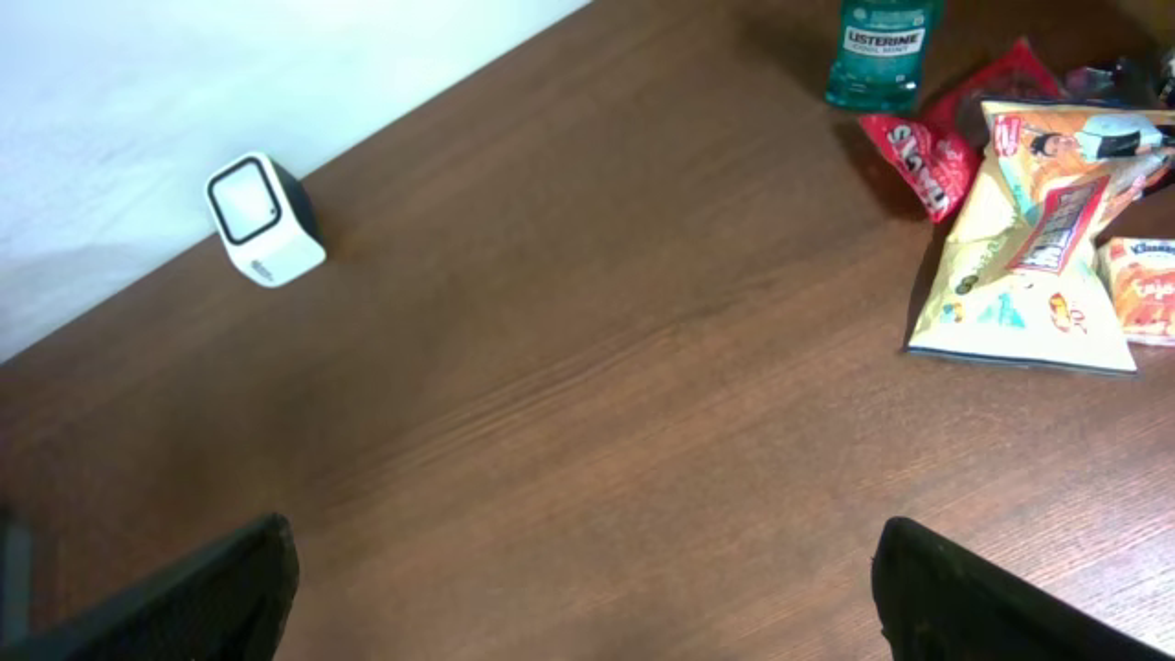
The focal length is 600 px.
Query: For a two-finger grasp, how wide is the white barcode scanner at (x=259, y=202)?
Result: 10.2 centimeters
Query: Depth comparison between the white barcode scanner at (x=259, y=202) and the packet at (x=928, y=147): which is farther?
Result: The white barcode scanner
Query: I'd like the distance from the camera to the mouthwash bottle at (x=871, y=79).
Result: 50.3 centimeters
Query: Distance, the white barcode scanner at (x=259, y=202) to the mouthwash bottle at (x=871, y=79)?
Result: 62.0 centimeters
